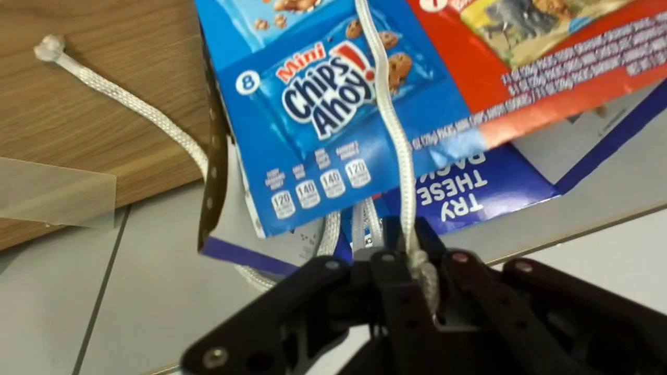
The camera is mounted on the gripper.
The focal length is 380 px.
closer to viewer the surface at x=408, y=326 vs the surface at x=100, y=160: surface at x=408, y=326
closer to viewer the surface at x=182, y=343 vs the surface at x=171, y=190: surface at x=182, y=343
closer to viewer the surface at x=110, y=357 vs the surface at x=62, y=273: surface at x=110, y=357
